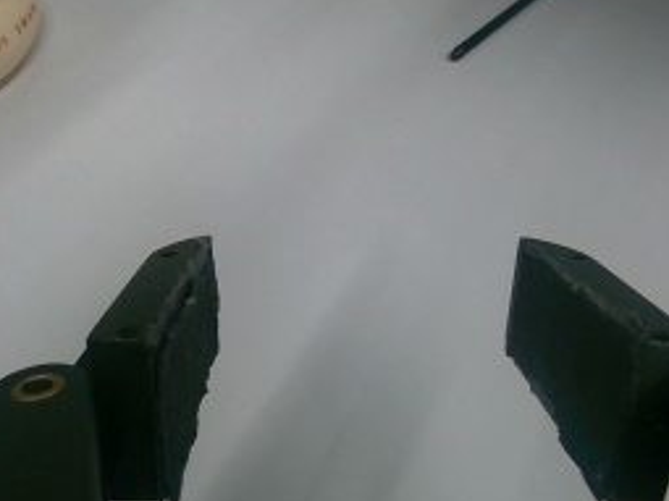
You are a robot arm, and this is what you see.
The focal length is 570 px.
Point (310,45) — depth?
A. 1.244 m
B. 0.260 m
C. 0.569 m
B
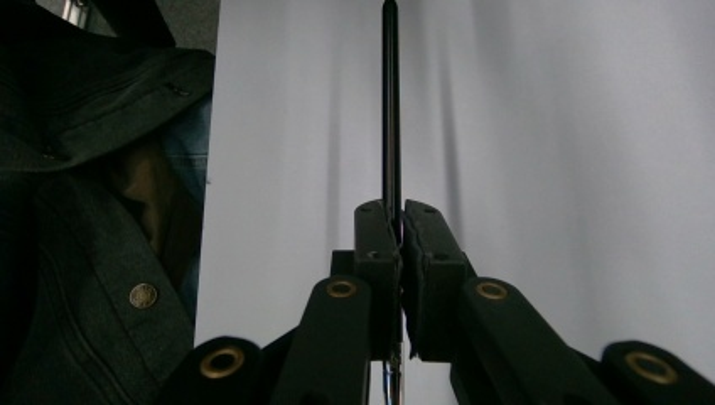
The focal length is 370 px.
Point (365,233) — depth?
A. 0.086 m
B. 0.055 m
A
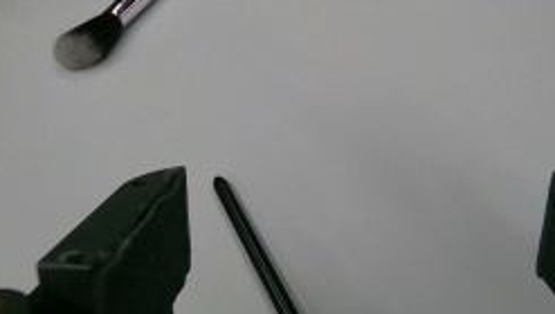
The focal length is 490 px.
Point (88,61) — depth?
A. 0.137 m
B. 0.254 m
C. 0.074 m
B
